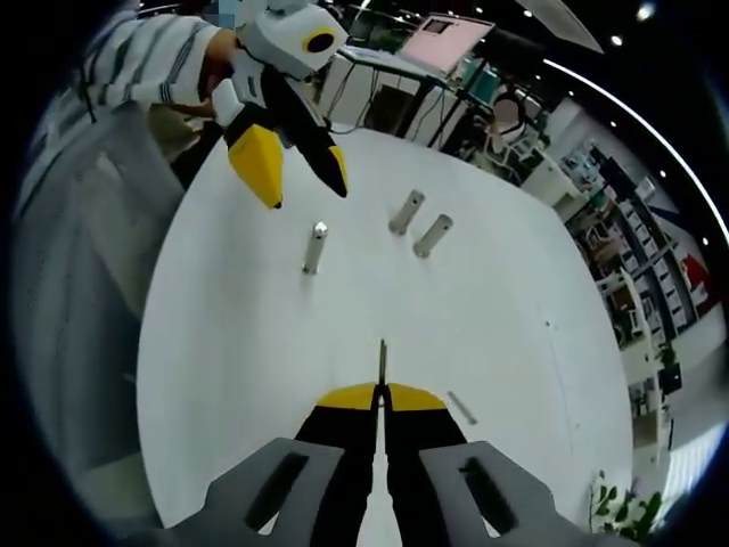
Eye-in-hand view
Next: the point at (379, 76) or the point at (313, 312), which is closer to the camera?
the point at (313, 312)
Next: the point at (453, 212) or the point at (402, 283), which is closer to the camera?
the point at (402, 283)
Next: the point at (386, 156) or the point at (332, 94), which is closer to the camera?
the point at (386, 156)
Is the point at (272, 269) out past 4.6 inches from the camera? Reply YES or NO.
YES
